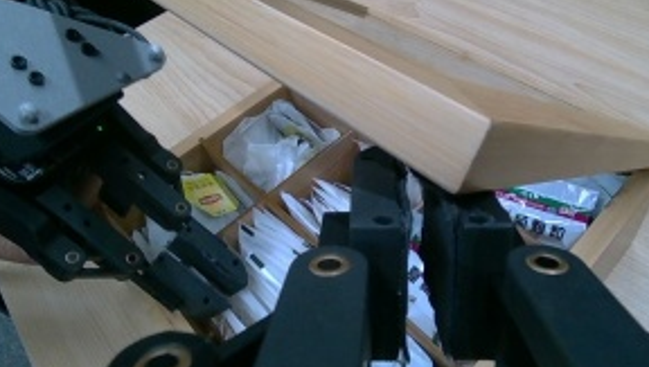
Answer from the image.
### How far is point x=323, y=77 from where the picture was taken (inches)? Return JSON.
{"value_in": 3.5}

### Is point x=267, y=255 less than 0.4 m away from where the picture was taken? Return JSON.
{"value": true}

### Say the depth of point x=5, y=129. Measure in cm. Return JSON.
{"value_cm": 19.5}

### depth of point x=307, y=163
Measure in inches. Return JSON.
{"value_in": 11.0}

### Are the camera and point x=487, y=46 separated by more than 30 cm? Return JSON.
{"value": true}

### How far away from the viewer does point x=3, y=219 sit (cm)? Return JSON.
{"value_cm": 20.4}

